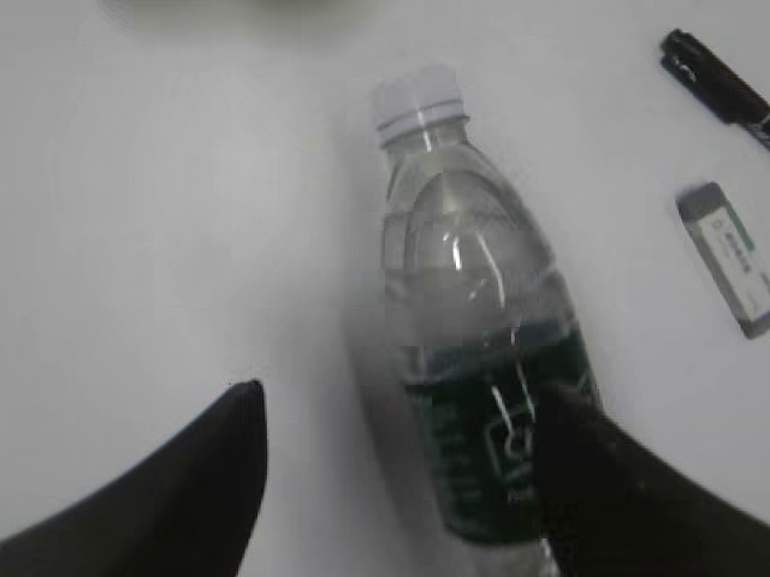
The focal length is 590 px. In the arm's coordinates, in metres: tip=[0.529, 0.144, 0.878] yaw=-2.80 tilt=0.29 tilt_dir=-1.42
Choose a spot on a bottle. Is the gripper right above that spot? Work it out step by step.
Bottle: at (481, 362)
Where the gripper would land: (376, 328)
Gap right in the image ≈ 0.030 m
Gap up in the image ≈ -0.001 m
Image right, in the arm's axes = (cos(yaw), sin(yaw)) = (cos(-2.80), sin(-2.80)) = (-0.942, -0.335)
Image up, in the arm's axes = (-sin(yaw), cos(yaw)) = (0.335, -0.942)
Move = gap right × image right + gap up × image up = 0.030 × (-0.942, -0.335) + (-0.001) × (0.335, -0.942) = (-0.029, -0.009) m
Goal = tip + move = (0.529, 0.144) + (-0.029, -0.009) = (0.500, 0.135) m
Length of the move = √((-0.029)² + (-0.009)²) = 0.030 m
Lined up (within 0.02 m)? 0.030 ≥ 0.02, so no
